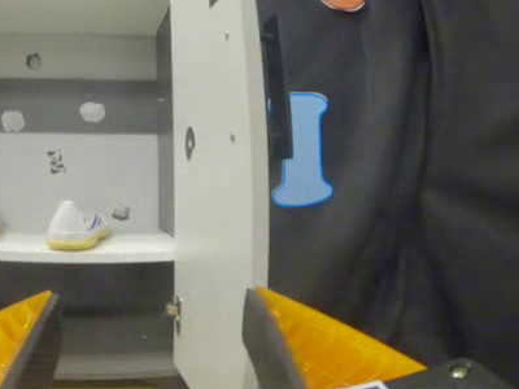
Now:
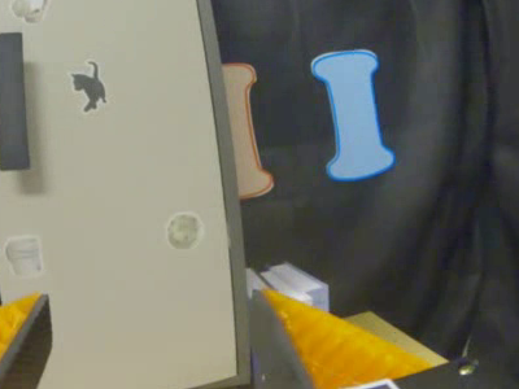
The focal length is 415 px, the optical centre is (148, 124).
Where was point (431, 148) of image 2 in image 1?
[367, 185]
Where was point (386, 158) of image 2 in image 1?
[325, 191]
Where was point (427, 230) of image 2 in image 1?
[356, 257]
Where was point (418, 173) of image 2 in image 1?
[353, 206]
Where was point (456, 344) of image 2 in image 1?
hidden
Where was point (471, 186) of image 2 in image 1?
[400, 221]
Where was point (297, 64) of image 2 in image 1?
hidden
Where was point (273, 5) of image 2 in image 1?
hidden
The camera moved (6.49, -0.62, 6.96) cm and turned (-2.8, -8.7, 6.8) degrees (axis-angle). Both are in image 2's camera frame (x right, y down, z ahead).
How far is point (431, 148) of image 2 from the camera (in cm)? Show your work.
In image 1: (367, 185)
Lens distortion: too large to triangulate
Estimated depth ≈ 77.5 cm
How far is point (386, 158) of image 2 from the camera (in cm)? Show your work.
In image 1: (325, 191)
Lens distortion: too large to triangulate
Estimated depth ≈ 79.8 cm
